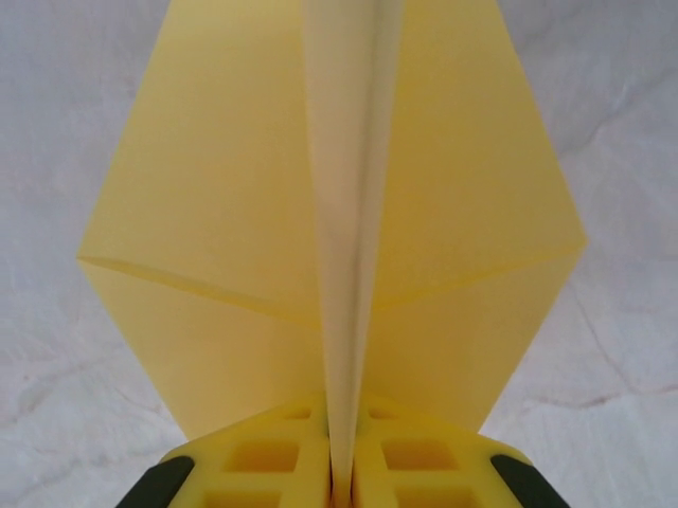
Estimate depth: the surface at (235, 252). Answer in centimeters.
About 12.5 cm from the camera.

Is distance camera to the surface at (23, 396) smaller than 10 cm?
no

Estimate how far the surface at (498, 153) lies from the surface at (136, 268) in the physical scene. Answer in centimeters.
~11.2 cm

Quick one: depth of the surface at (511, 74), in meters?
Roughly 0.116 m from the viewpoint.

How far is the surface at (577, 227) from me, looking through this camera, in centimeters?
Roughly 12.2 cm.

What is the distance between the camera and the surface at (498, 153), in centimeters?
It's 11.5 cm away.

